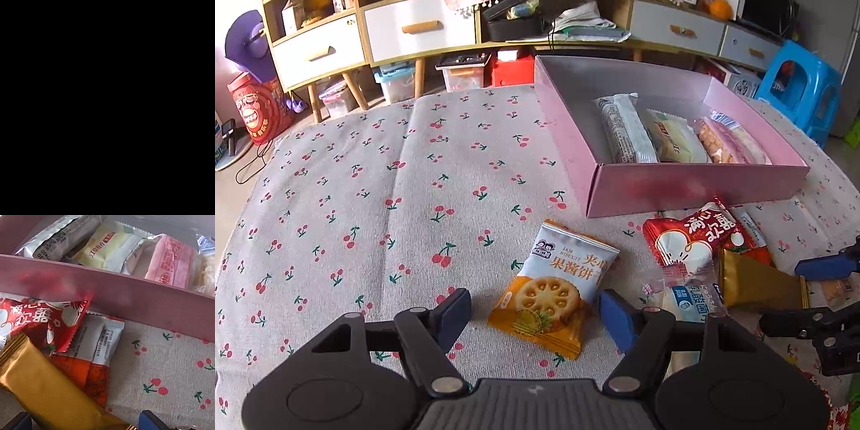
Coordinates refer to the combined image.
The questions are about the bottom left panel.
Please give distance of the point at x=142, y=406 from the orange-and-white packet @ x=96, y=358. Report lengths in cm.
4.5 centimetres
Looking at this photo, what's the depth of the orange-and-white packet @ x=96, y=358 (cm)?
17.3 centimetres
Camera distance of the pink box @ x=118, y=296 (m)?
0.190 metres
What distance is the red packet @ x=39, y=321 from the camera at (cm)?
17.3 centimetres
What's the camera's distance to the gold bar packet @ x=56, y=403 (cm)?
14.2 centimetres
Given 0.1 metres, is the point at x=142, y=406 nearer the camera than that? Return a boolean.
false
